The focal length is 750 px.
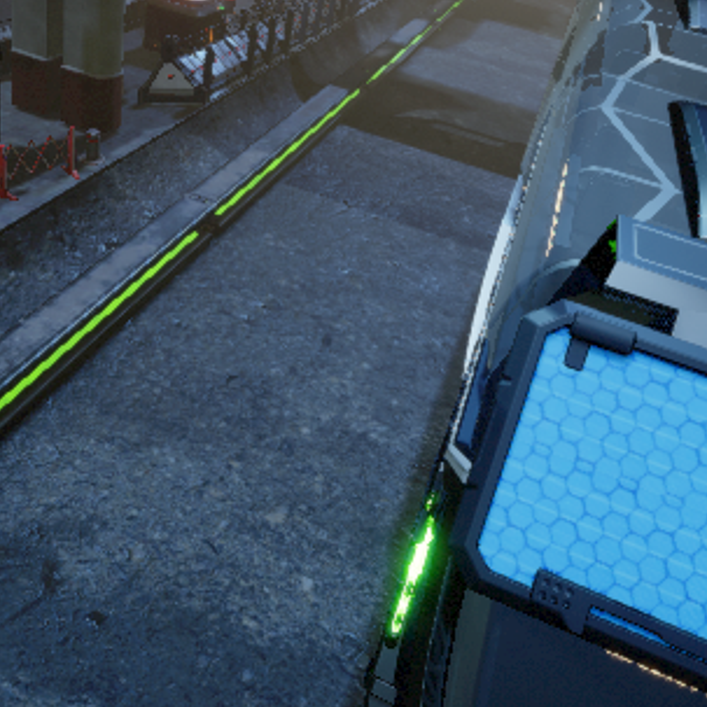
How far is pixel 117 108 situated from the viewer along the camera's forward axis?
13761mm

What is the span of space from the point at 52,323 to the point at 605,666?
8.01 m

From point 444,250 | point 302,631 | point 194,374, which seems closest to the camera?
point 302,631

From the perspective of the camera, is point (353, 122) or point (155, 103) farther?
point (353, 122)

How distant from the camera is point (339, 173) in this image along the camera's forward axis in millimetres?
17134

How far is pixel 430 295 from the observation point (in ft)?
45.9

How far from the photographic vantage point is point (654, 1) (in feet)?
46.1

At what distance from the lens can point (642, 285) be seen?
3752 millimetres

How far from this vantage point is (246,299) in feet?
41.7

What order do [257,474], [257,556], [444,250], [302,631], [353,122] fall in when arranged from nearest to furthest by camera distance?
[302,631] < [257,556] < [257,474] < [444,250] < [353,122]

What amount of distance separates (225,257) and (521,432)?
10.7 metres

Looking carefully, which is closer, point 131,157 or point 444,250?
point 131,157

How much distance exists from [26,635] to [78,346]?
410cm

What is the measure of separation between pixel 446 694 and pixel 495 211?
14071 mm

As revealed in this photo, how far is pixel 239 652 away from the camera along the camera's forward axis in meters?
8.25

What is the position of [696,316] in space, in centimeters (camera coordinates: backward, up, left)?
(-371, 21, -167)

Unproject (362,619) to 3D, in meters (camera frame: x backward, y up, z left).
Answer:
(-8.81, -2.81, -0.08)

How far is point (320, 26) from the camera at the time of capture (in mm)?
22037

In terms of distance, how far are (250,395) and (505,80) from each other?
19.1 m

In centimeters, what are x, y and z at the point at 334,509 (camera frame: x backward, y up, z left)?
(-983, -186, 25)

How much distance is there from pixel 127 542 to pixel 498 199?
12.3 meters

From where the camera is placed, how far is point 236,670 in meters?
8.10

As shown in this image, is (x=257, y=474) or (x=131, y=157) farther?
(x=131, y=157)
